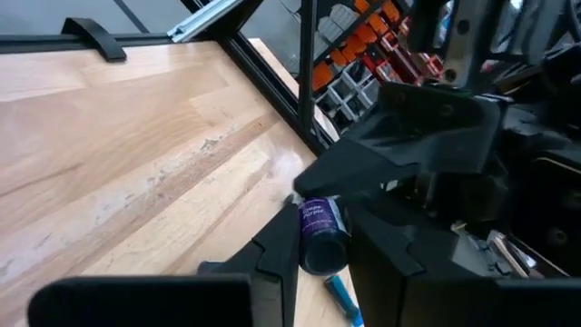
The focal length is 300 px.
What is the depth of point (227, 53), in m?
0.53
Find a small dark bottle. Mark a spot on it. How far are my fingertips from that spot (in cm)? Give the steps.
Where the fingertips would meet: pixel (320, 215), depth ≈ 10.9 cm
Small dark bottle: pixel (323, 232), depth ≈ 9.2 cm
Ahead = object depth - fingertip depth = 9.2 - 10.9 = -1.7 cm
Right of the fingertips ≈ -0.1 cm
Down from the fingertips ≈ 0.2 cm
Total distance = √(ahead² + right² + down²) = √((-1.7)² + (-0.1)² + 0.2²) = 1.7 cm
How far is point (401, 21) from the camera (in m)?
2.02
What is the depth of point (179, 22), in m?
0.45
